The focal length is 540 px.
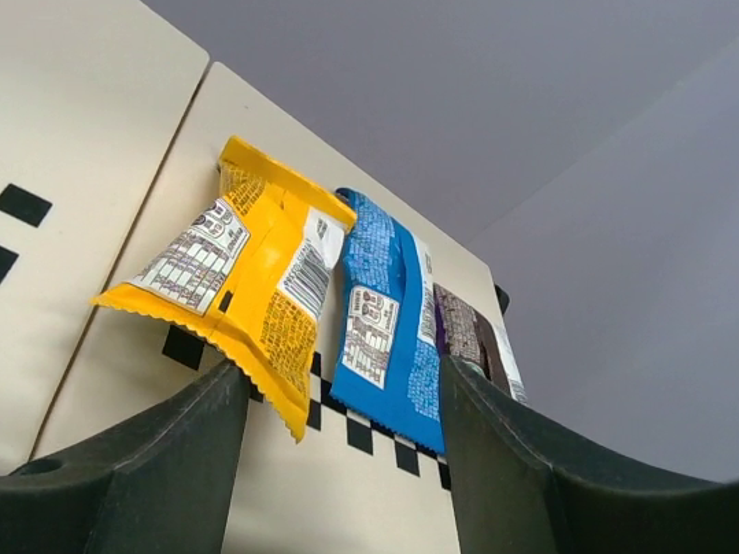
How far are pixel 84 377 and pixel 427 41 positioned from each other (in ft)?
1.505

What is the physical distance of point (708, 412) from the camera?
494mm

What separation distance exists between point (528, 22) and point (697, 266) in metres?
0.284

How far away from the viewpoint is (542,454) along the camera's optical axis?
7.9 centimetres

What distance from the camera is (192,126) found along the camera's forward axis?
0.775 feet

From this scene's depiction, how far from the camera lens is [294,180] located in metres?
0.227

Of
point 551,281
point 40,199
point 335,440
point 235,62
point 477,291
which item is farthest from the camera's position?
point 551,281

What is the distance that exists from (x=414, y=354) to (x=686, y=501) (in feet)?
0.630

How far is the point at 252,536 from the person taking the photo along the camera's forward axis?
14.0 cm

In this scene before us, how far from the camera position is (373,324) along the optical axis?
226 mm

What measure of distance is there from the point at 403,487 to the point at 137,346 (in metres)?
0.107

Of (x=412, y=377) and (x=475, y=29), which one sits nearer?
(x=412, y=377)

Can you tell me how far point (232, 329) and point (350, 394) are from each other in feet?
0.212

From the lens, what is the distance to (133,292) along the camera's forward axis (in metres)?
0.142

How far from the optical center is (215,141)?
0.242m

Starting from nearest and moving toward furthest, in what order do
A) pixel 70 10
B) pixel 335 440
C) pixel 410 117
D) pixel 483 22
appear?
pixel 335 440 → pixel 70 10 → pixel 483 22 → pixel 410 117

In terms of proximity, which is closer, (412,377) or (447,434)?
(447,434)

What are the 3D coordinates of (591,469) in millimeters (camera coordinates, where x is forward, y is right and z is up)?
(72, 30, -26)

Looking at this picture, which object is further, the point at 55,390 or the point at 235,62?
the point at 235,62

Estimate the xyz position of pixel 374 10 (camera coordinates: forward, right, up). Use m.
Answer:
(0.470, 0.004, 0.228)

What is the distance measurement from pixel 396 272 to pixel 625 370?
0.400 m

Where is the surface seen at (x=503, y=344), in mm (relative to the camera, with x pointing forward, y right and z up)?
(289, 71, -36)

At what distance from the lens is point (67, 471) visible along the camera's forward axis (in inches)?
2.70
